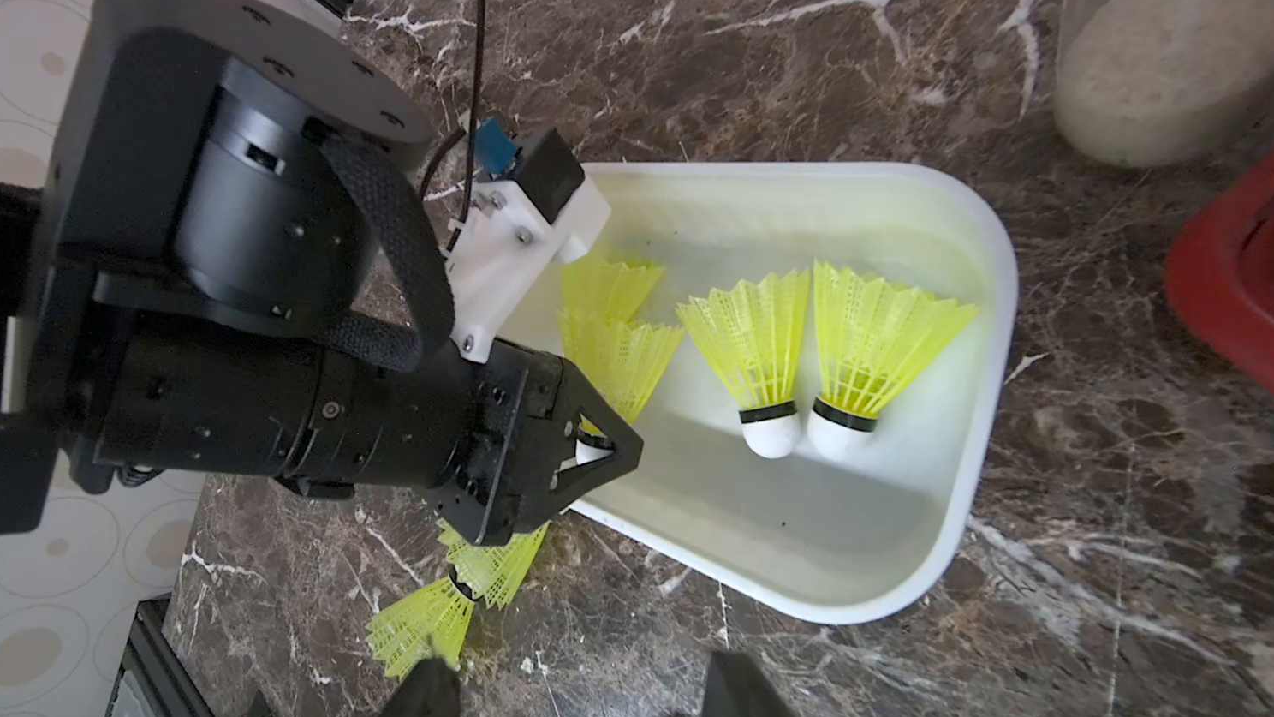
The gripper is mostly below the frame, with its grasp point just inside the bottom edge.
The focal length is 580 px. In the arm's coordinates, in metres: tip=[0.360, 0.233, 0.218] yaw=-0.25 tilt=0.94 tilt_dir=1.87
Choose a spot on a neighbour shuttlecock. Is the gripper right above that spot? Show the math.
Neighbour shuttlecock: at (884, 325)
Spot straight below the gripper: (811, 611)
Error right in the image ≈ 0.034 m
Error up in the image ≈ 0.097 m
Image right, in the arm's axes = (cos(yaw), sin(yaw)) = (cos(-0.25), sin(-0.25)) = (0.969, -0.247)
Image up, in the arm's axes = (-sin(yaw), cos(yaw)) = (0.247, 0.969)
Move = error right × image right + error up × image up = 0.034 × (0.969, -0.247) + 0.097 × (0.247, 0.969) = (0.057, 0.086) m
New position = tip + move = (0.360, 0.233) + (0.057, 0.086) = (0.417, 0.319) m
Length of the move = √(0.057² + 0.086²) = 0.103 m
Lined up (within 0.02 m)? 0.103 ≥ 0.02, so no
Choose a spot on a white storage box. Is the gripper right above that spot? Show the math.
White storage box: at (827, 539)
Spot straight below the gripper: (811, 611)
Error right in the image ≈ -0.007 m (measured in the arm's xy plane; from this camera angle, the point appears right of the landing spot)
Error up in the image ≈ 0.023 m
Image right, in the arm's axes = (cos(yaw), sin(yaw)) = (cos(-0.25), sin(-0.25)) = (0.969, -0.247)
Image up, in the arm's axes = (-sin(yaw), cos(yaw)) = (0.247, 0.969)
Move = error right × image right + error up × image up = -0.007 × (0.969, -0.247) + 0.023 × (0.247, 0.969) = (-0.001, 0.024) m
New position = tip + move = (0.360, 0.233) + (-0.001, 0.024) = (0.359, 0.257) m
Length of the move = √((-0.001)² + 0.024²) = 0.024 m
Lined up (within 0.02 m)? 0.024 ≥ 0.02, so no
